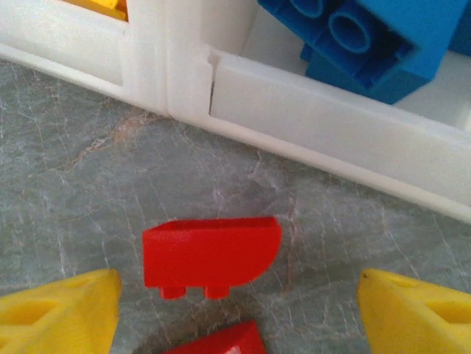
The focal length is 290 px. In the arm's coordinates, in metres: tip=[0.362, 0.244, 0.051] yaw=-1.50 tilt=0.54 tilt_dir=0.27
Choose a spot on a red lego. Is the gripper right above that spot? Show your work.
Red lego: pixel (219, 254)
Where the gripper would land: (239, 282)
Offset right in the image ≈ -0.006 m
Offset up in the image ≈ 0.009 m
Image right, in the arm's axes = (cos(yaw), sin(yaw)) = (cos(-1.50), sin(-1.50)) = (0.071, -0.997)
Image up, in the arm's axes = (-sin(yaw), cos(yaw)) = (0.997, 0.071)
Move = offset right × image right + offset up × image up = -0.006 × (0.071, -0.997) + 0.009 × (0.997, 0.071) = (0.009, 0.007) m
Goal = tip + move = (0.362, 0.244) + (0.009, 0.007) = (0.371, 0.251) m
Length of the move = √(0.009² + 0.007²) = 0.011 m
Lined up (within 0.02 m)? 0.011 < 0.02, so yes
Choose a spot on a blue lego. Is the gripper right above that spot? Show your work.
Blue lego: pixel (370, 46)
Where the gripper would land: (239, 282)
Offset right in the image ≈ 0.038 m
Offset up in the image ≈ 0.067 m
Image right, in the arm's axes = (cos(yaw), sin(yaw)) = (cos(-1.50), sin(-1.50)) = (0.071, -0.997)
Image up, in the arm's axes = (-sin(yaw), cos(yaw)) = (0.997, 0.071)
Move = offset right × image right + offset up × image up = 0.038 × (0.071, -0.997) + 0.067 × (0.997, 0.071) = (0.069, -0.033) m
Goal = tip + move = (0.362, 0.244) + (0.069, -0.033) = (0.431, 0.211) m
Length of the move = √(0.069² + (-0.033)²) = 0.076 m
Lined up (within 0.02 m)? 0.076 ≥ 0.02, so no
